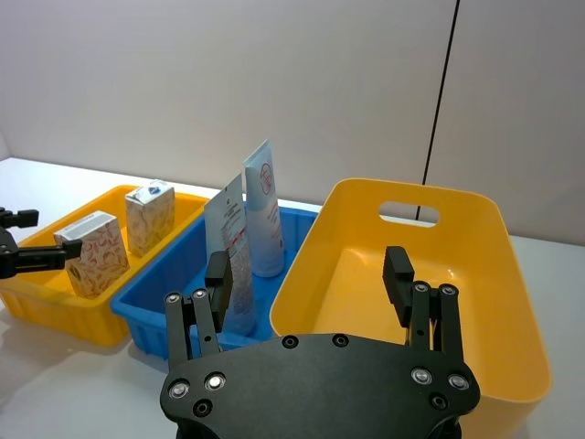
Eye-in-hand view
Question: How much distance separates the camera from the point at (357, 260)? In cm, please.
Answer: 52.4 cm

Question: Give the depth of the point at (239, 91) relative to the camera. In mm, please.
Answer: 622 mm

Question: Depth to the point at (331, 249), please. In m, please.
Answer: 0.490 m

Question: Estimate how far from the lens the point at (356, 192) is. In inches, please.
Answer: 19.7 in

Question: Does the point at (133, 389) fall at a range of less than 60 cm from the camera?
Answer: yes

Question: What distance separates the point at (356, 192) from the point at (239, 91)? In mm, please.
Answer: 285 mm

